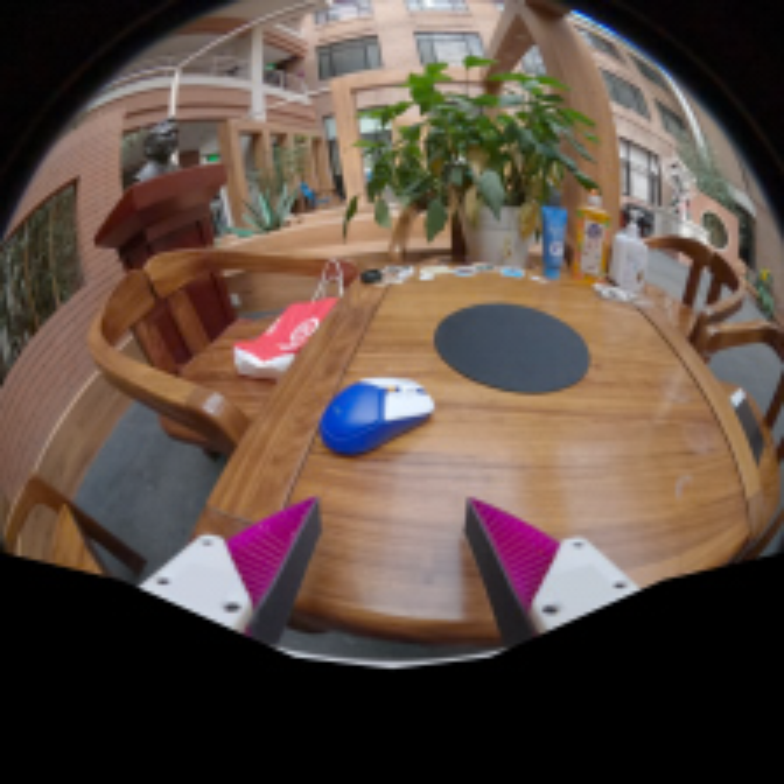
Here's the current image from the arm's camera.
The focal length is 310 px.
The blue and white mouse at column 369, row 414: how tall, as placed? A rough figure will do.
38 mm
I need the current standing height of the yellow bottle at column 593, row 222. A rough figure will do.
190 mm
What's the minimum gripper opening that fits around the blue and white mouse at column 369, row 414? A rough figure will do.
60 mm
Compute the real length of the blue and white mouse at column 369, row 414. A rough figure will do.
95 mm
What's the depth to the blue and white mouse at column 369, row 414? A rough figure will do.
257 mm
